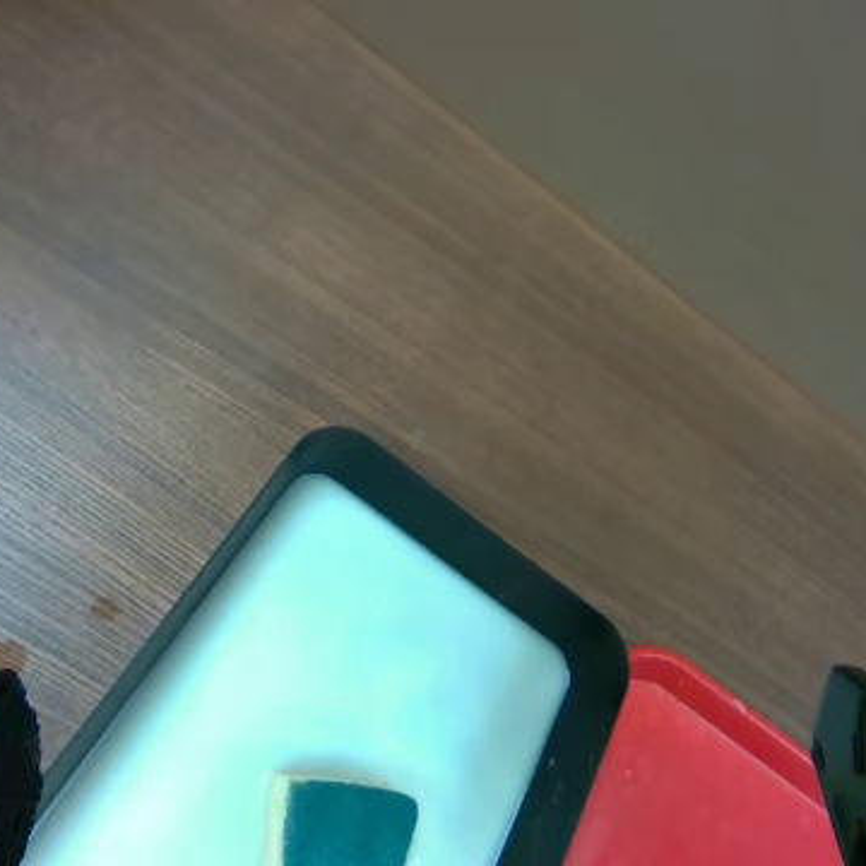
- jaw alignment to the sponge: 3.1 cm left, 18.5 cm down
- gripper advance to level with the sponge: 12.7 cm
